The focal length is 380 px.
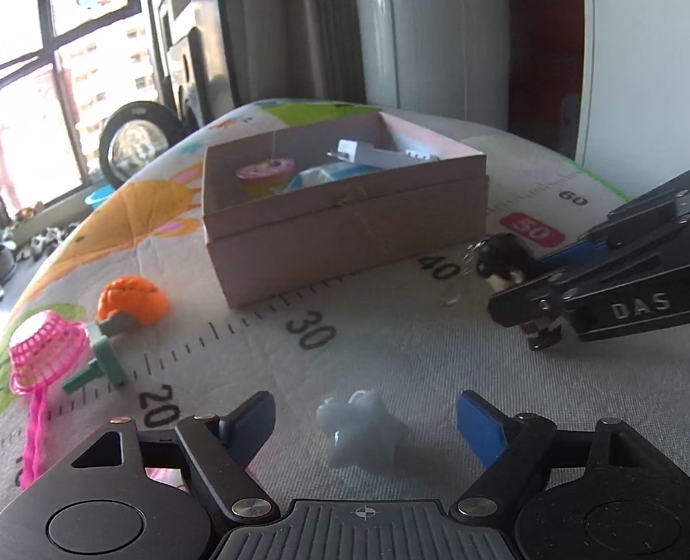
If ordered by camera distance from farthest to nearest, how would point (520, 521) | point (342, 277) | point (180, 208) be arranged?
point (180, 208) > point (342, 277) > point (520, 521)

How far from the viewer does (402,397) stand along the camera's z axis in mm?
176

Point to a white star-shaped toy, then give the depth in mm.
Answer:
[361, 434], 137 mm

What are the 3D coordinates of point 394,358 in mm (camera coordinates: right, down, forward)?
(26, 41, 197)

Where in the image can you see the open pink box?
[347, 232]

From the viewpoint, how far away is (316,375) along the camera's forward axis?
0.193m

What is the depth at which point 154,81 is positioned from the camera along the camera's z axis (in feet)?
6.563

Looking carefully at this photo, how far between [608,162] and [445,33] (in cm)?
39.2

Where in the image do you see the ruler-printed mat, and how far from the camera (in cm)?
(312,331), 22.1 cm

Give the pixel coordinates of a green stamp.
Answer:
(100, 373)

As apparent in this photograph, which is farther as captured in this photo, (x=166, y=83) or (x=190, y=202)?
(x=166, y=83)

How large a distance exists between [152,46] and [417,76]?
2.085 meters

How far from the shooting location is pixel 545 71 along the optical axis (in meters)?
0.789

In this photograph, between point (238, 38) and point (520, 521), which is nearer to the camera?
point (520, 521)

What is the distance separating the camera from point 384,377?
0.187m

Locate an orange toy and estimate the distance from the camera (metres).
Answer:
(133, 300), 0.235 metres

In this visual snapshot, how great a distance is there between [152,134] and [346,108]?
4.398 feet

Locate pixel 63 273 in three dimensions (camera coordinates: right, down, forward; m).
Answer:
(-0.302, -0.012, 0.327)

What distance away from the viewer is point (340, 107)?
0.610 meters

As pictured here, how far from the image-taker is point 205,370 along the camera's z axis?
0.667 feet

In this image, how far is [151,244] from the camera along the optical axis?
0.349 metres

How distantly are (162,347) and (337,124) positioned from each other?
0.293 metres

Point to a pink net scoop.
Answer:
(44,359)
